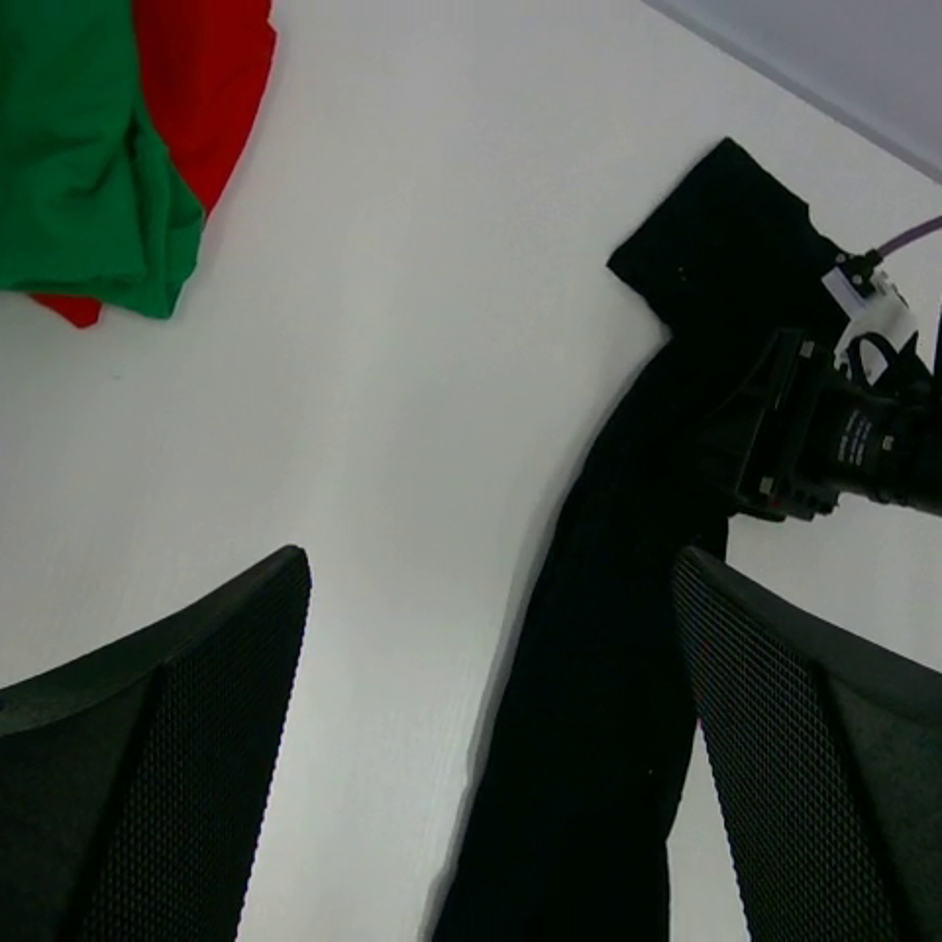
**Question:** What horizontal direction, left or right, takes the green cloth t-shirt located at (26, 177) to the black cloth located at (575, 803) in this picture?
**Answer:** right

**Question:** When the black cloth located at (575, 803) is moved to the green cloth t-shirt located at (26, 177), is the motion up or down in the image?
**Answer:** up

